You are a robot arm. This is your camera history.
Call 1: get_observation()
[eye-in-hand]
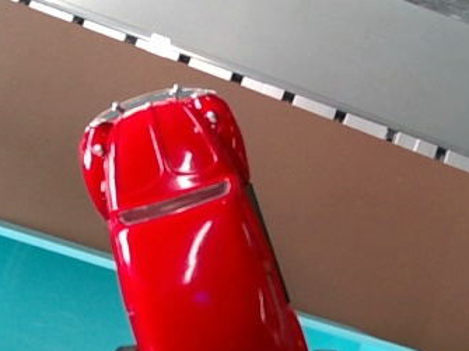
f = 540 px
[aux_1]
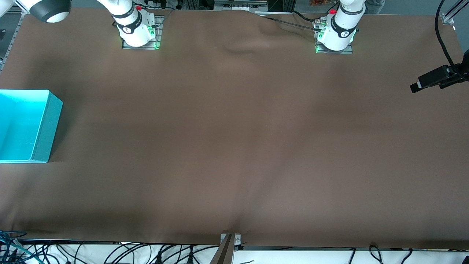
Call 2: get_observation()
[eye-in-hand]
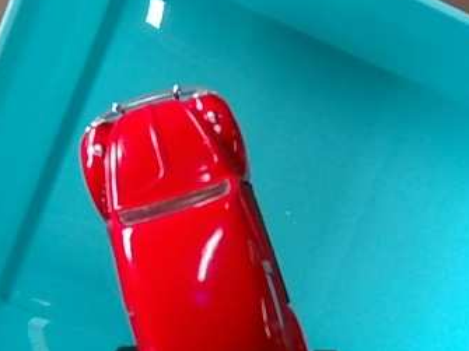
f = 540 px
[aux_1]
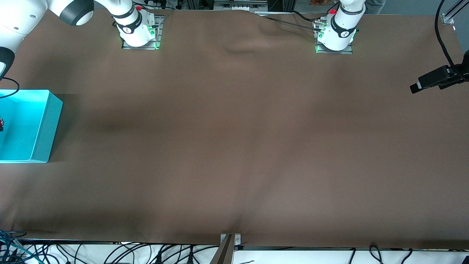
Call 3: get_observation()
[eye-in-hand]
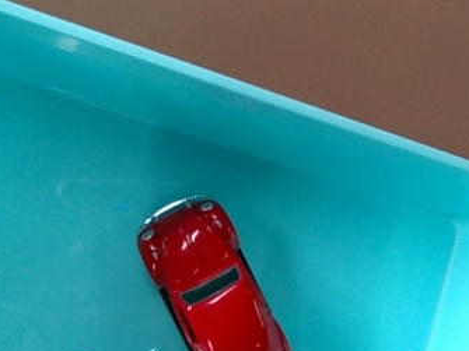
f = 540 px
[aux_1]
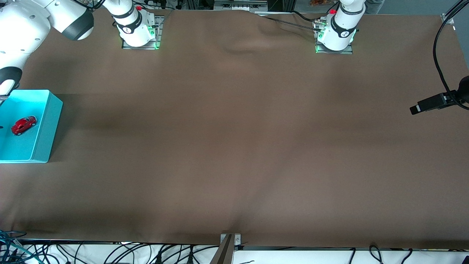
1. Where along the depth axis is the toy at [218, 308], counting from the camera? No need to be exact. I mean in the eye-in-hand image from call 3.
I'd say 25 cm.
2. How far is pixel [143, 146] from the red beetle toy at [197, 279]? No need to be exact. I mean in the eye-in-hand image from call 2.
Around 4 cm, point to point.
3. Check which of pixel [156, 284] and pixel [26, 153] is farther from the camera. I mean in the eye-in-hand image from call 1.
Pixel [26, 153] is farther.
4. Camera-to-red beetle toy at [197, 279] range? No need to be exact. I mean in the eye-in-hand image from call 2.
Estimated at 13 cm.
